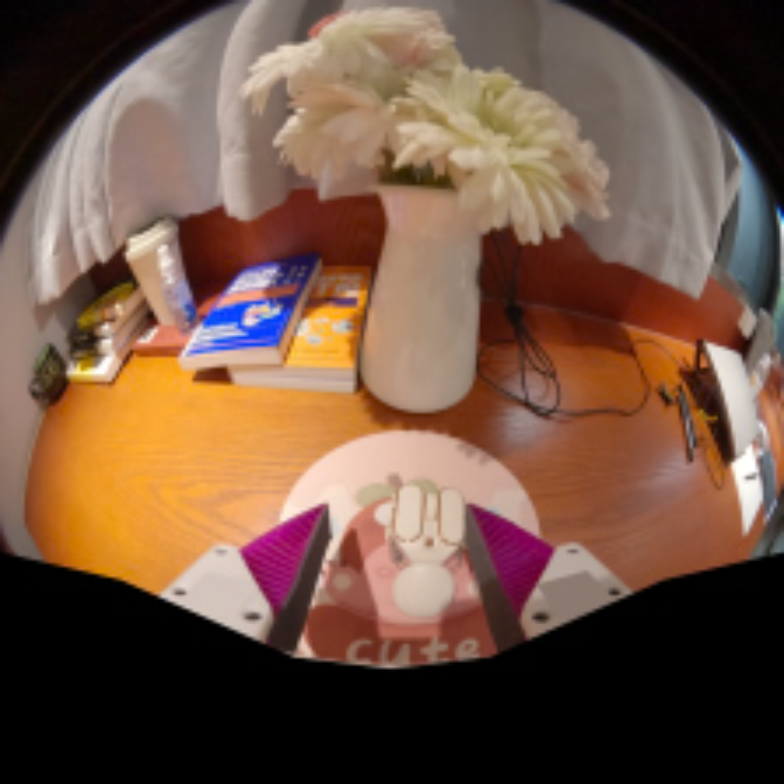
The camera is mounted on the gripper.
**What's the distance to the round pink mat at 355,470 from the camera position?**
approx. 27.1cm

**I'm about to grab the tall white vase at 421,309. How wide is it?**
approx. 9.6cm

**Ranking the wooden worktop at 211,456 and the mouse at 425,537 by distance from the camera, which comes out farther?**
the wooden worktop

